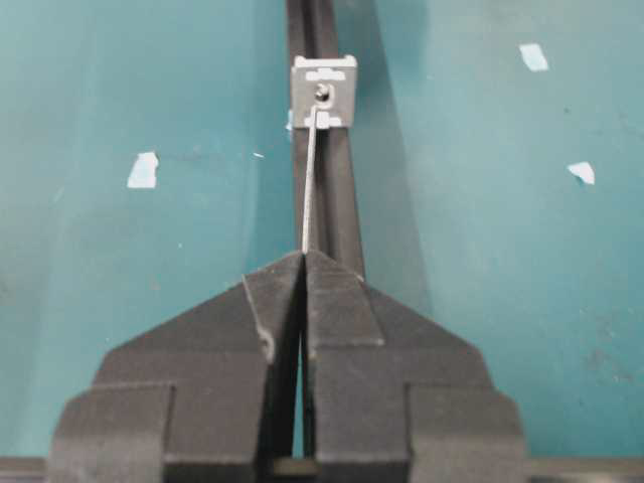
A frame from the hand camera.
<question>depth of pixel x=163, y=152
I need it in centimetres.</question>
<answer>26.7 centimetres.</answer>
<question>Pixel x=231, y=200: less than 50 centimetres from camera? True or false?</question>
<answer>True.</answer>
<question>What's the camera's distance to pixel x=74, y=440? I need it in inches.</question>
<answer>2.7 inches.</answer>
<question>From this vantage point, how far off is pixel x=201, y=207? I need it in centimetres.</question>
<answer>25.1 centimetres.</answer>
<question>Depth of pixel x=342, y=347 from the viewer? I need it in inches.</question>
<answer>3.3 inches.</answer>
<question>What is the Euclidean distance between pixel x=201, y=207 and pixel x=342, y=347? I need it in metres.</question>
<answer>0.176 metres.</answer>
